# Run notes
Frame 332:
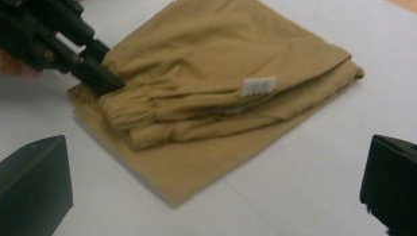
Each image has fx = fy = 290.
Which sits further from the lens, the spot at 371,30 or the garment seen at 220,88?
The spot at 371,30
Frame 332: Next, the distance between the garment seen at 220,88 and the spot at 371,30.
0.203 meters
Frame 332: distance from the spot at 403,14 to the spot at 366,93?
0.138 meters
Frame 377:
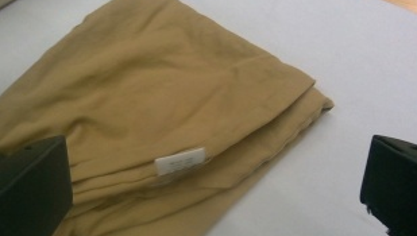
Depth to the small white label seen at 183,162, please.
0.149 meters
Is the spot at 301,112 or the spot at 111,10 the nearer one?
The spot at 301,112
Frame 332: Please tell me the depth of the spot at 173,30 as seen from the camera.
0.272 meters
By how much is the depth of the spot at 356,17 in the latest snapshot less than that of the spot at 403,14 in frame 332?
0.080 meters
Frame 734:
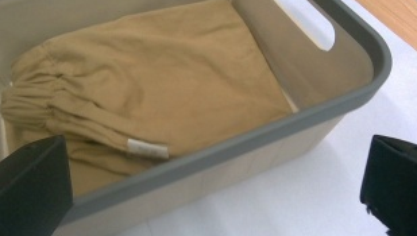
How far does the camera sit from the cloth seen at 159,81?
0.237 meters
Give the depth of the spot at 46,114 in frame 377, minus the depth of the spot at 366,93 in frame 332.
-0.099 meters
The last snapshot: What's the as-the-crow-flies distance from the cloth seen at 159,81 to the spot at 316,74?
0.123 meters
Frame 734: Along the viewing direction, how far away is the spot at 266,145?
0.153 meters
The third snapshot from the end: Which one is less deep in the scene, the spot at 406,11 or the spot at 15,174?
The spot at 15,174
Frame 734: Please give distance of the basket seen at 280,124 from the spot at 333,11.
0.104 meters
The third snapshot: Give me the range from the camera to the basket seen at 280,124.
0.147 meters
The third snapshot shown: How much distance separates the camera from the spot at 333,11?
0.203 meters
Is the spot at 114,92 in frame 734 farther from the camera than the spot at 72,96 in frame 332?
No
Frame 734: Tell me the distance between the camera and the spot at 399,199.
0.079 meters
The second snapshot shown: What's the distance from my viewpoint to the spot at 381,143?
0.086 meters
